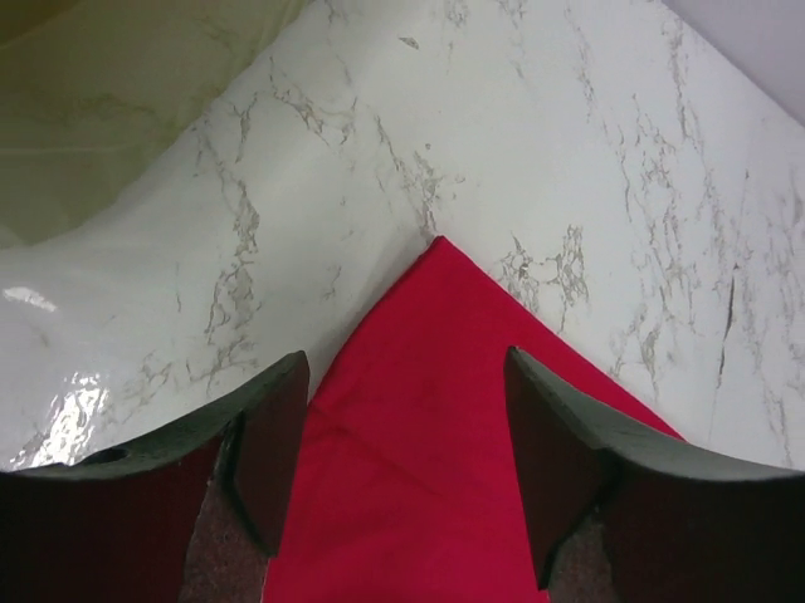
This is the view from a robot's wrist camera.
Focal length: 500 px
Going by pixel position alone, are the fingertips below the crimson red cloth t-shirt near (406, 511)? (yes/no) No.
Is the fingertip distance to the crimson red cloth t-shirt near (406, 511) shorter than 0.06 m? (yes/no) No.
